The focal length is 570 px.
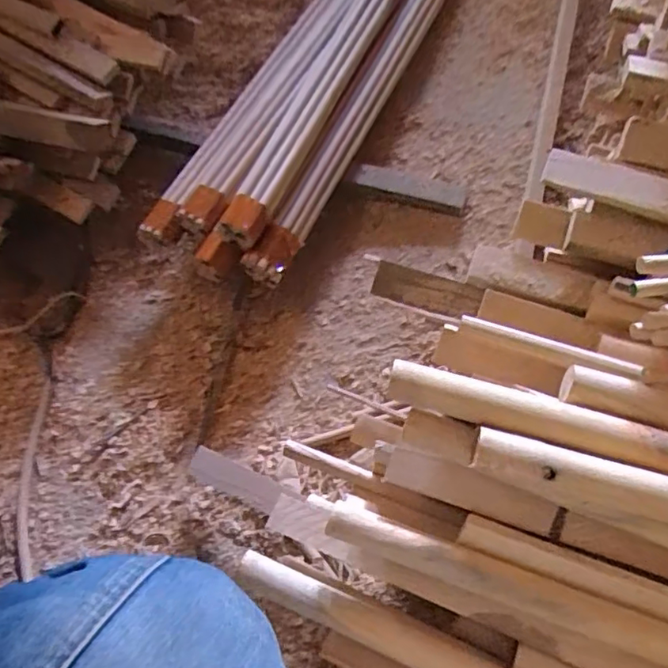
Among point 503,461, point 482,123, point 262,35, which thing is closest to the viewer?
point 503,461

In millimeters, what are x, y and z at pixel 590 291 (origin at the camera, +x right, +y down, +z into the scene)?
(218, -34, 490)

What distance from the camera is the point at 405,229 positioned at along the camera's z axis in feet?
2.672

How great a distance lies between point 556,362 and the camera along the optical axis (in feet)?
1.492

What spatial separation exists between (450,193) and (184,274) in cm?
38.2

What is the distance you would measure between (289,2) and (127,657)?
3.311ft

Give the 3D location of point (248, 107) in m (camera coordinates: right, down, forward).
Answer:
(-0.112, -0.293, 0.774)

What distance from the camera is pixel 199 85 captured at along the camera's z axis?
94.8 cm

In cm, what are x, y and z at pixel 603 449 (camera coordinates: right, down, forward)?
(18.5, 8.0, 38.7)

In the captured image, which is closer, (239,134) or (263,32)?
(239,134)

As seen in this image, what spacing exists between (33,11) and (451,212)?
599 millimetres

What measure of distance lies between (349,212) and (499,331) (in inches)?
15.84

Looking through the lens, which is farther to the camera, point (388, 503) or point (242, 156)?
point (242, 156)

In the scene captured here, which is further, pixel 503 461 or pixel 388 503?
pixel 388 503

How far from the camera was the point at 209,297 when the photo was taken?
79.8 centimetres

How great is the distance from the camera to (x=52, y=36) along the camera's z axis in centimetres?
76.6

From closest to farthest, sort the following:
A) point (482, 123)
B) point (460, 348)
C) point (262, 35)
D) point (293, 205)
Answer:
1. point (460, 348)
2. point (293, 205)
3. point (482, 123)
4. point (262, 35)

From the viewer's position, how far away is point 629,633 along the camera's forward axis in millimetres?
412

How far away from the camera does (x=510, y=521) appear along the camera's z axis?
0.438 m

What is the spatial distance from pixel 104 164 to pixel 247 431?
0.412 metres

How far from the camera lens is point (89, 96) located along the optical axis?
74.7cm

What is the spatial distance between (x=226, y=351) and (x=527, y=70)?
0.576 meters

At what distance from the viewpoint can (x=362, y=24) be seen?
78.8 centimetres
